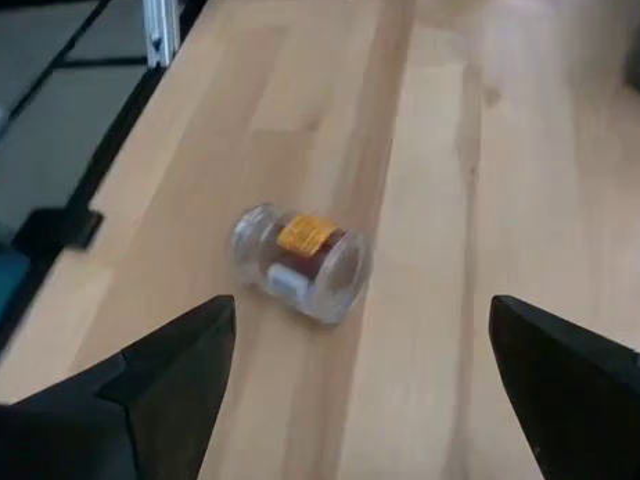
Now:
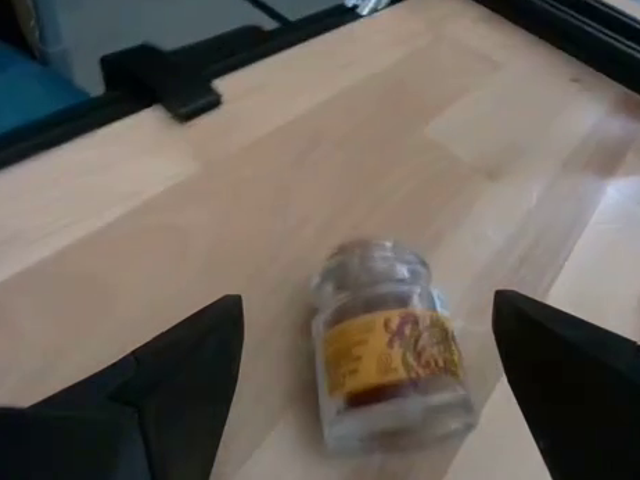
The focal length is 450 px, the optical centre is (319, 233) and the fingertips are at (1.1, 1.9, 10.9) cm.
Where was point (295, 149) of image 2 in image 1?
[169, 210]
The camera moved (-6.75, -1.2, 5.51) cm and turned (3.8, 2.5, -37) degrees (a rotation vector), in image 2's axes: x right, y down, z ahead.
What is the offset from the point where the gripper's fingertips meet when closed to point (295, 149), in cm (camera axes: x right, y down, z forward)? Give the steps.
Same point in image 1: (169, 210)
Lens distortion: small
Corrected for the turn = (169, 210) rotated by (-3.8, -2.5, 37) degrees = (185, 145)
Shift in x = 185 - 295 = -110 px
Pixels from centre = 185 - 319 = -134 px
Depth = (focal length * move right - pixels from centre * move ahead) / shift = (450 * (-6.75) - (-134) * 5.51) / (-110) = (-3037.5 - (-738.34)) / (-110) = -2299.16 / (-110) = 20.9 cm
Right of the camera = (x - centre x) * depth / focal length = (295 - 319) * 20.9 / 450 = -1.1 cm
Down from the camera = (y - centre y) * depth / focal length = (149 - 233) * 20.9 / 450 = -3.9 cm
Offset = (right, down, depth) - fingertips = (-1.1, -3.9, 20.9) - (1.1, 1.9, 10.9) = (-2.2, -5.8, 10.0) cm
Would closing now pinch that exact spot? no
